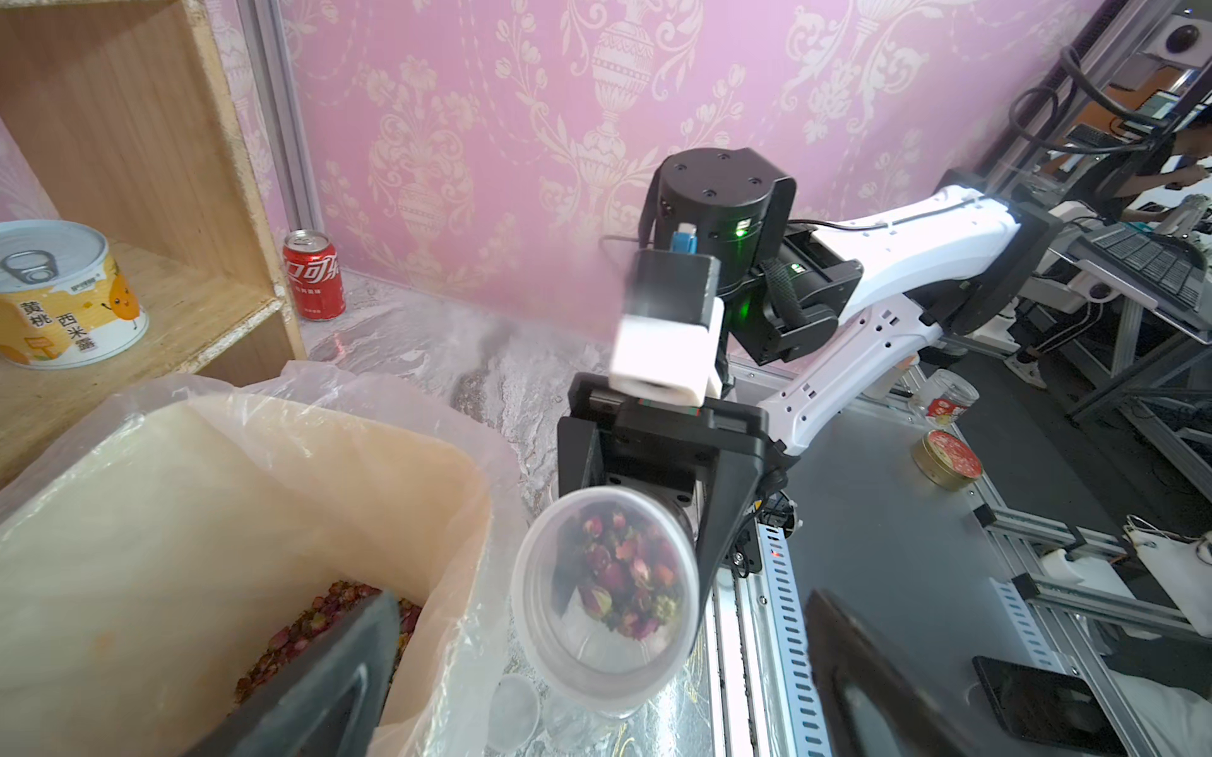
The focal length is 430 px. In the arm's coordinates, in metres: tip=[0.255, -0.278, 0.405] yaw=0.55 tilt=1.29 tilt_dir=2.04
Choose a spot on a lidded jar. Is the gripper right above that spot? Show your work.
Lidded jar: pixel (604, 583)
Where the gripper would land: (569, 662)
Offset right in the image ≈ 0.007 m
Offset up in the image ≈ 0.018 m
Image right, in the arm's axes = (cos(yaw), sin(yaw)) = (cos(0.55), sin(0.55)) = (0.853, 0.523)
Image up, in the arm's axes = (-sin(yaw), cos(yaw)) = (-0.523, 0.853)
Move = offset right * image right + offset up * image up = 0.007 * (0.853, 0.523) + 0.018 * (-0.523, 0.853) = (-0.003, 0.019) m
Target = tip + move = (0.255, -0.278) + (-0.003, 0.019) = (0.252, -0.259) m
Distance to move = sqrt((-0.003)^2 + 0.019^2) = 0.019 m
Lined up (within 0.02 m)? 0.019 < 0.02, so yes
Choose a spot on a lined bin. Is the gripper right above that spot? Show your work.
Lined bin: pixel (459, 472)
Where the gripper would land: (569, 662)
Offset right in the image ≈ -0.056 m
Offset up in the image ≈ 0.118 m
Image right, in the arm's axes = (cos(yaw), sin(yaw)) = (cos(0.55), sin(0.55)) = (0.853, 0.523)
Image up, in the arm's axes = (-sin(yaw), cos(yaw)) = (-0.523, 0.853)
Move = offset right * image right + offset up * image up = -0.056 * (0.853, 0.523) + 0.118 * (-0.523, 0.853) = (-0.109, 0.071) m
Target = tip + move = (0.255, -0.278) + (-0.109, 0.071) = (0.146, -0.207) m
Distance to move = sqrt((-0.109)^2 + 0.071^2) = 0.130 m
Lined up (within 0.02 m)? 0.130 >= 0.02, so no
